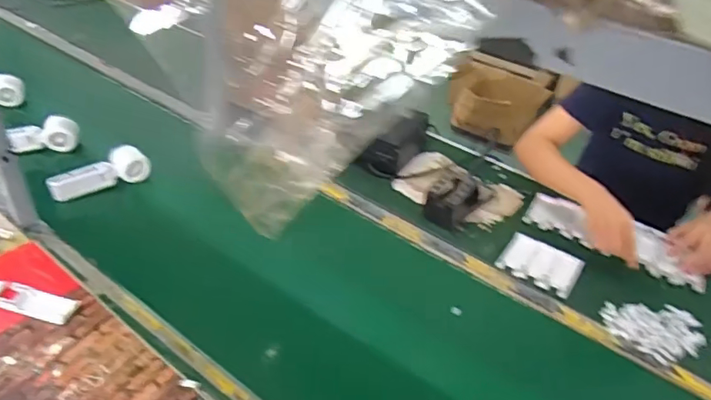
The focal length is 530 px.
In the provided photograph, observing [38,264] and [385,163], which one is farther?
[385,163]

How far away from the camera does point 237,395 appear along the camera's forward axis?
681mm

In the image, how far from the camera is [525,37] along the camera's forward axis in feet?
0.885

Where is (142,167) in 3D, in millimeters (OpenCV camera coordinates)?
(-411, -63, 1031)

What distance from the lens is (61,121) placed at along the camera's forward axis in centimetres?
107.3

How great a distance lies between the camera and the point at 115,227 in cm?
105.8

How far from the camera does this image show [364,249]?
0.885m

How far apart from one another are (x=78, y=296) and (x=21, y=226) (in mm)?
206

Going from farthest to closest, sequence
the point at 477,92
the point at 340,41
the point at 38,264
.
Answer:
the point at 477,92 → the point at 38,264 → the point at 340,41

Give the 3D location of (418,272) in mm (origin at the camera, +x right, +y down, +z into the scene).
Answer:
(102, 117, 856)

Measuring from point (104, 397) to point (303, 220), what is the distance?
15.33 inches

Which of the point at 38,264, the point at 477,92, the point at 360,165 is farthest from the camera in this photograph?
the point at 477,92

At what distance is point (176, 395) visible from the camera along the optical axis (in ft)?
2.197

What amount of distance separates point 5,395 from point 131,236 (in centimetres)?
45.9

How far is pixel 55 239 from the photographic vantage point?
87.5 cm

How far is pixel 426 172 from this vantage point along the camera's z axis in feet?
3.740

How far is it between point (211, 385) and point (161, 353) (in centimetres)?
9.0

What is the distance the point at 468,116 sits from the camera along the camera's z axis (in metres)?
2.528

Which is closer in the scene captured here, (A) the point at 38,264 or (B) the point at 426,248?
(A) the point at 38,264

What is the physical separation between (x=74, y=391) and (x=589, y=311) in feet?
2.451

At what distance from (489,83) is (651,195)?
1.547 m

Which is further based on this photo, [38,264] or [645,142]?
[645,142]

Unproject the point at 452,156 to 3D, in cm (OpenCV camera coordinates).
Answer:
(20.5, -9.2, 113.2)
